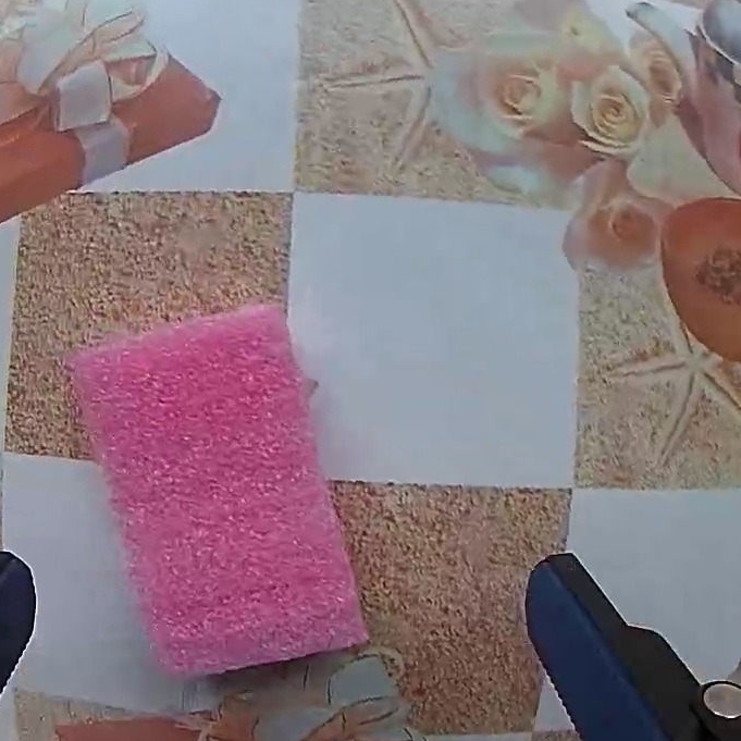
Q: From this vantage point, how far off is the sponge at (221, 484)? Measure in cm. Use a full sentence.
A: Seen from the camera, the sponge at (221, 484) lies at a depth of 14.3 centimeters.
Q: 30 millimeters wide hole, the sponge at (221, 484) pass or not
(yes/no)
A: no
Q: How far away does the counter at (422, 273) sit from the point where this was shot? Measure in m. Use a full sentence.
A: The counter at (422, 273) has a depth from the camera of 0.158 meters.
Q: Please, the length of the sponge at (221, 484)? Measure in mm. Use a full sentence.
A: At full length, the sponge at (221, 484) measures close to 79 millimeters.
